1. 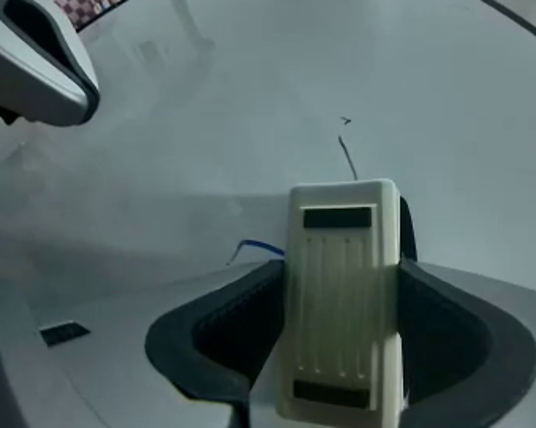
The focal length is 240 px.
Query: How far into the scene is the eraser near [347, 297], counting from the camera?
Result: 99 millimetres
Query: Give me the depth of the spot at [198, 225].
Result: 158 millimetres
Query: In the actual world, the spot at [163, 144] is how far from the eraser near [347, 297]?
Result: 162 millimetres
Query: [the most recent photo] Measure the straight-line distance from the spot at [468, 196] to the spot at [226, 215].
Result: 151 millimetres
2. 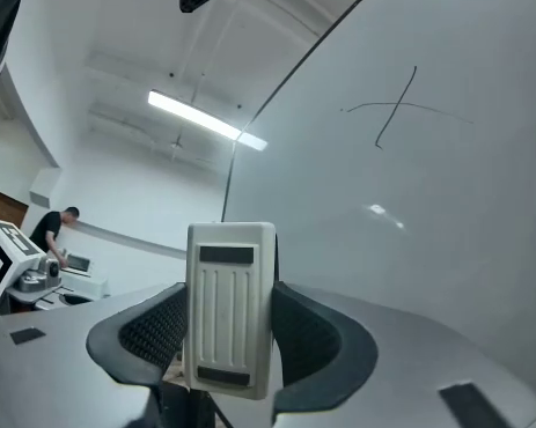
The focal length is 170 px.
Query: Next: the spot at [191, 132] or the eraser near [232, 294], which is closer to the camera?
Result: the eraser near [232, 294]
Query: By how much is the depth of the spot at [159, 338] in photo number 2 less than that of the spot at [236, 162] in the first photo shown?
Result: 90 millimetres
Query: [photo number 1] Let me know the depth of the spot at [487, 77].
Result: 120 millimetres
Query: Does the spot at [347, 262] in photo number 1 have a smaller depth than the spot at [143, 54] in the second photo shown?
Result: yes
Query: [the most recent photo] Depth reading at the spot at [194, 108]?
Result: 1608 millimetres
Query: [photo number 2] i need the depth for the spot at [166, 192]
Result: 2584 millimetres
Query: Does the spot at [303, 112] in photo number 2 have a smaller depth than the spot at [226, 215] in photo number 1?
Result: no
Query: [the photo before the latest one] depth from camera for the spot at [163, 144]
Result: 181 millimetres
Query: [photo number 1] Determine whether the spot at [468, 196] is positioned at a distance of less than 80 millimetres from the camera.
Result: no
